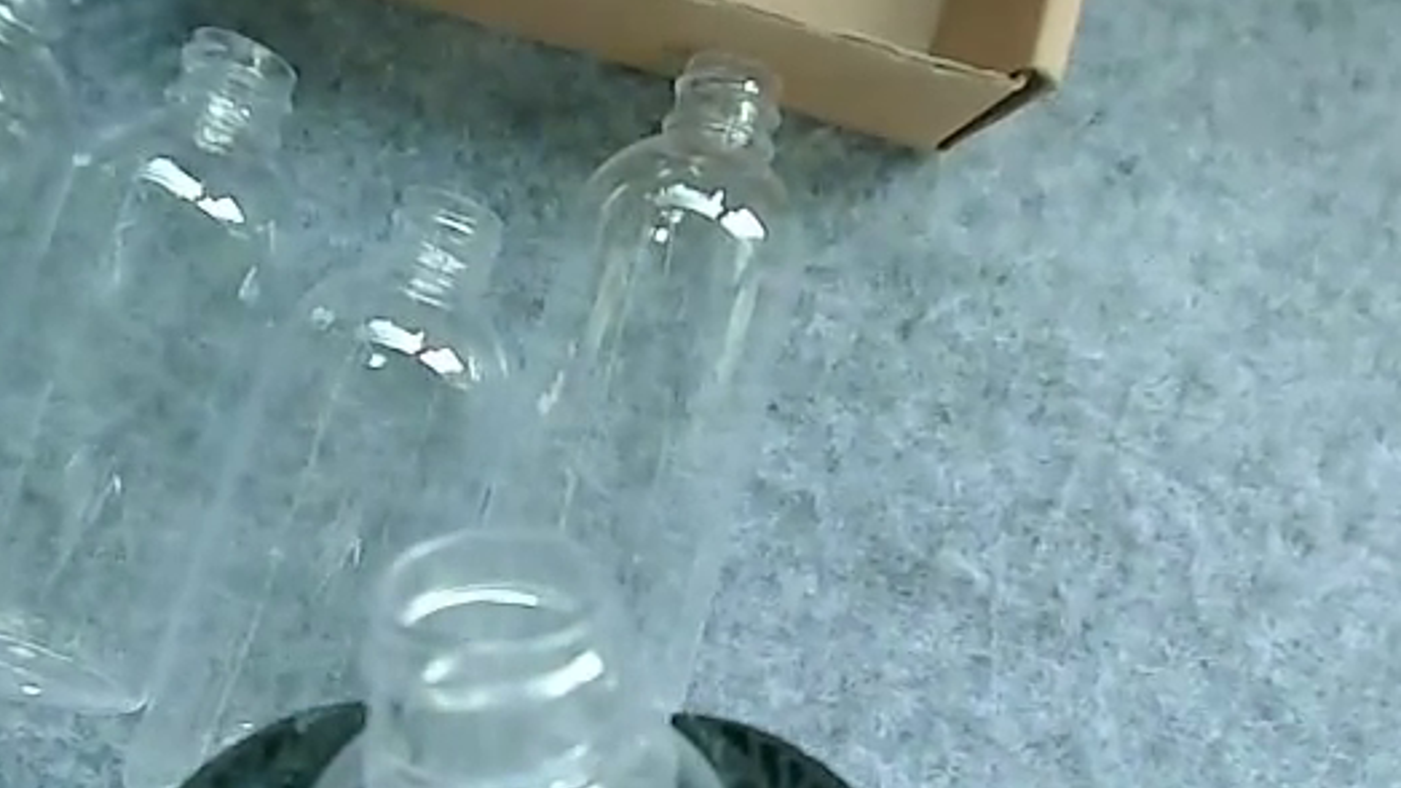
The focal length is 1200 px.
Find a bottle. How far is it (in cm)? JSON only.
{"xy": [76, 483], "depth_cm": 22.0}
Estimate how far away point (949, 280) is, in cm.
23.8
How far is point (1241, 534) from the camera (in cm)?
24.5
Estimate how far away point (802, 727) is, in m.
0.235
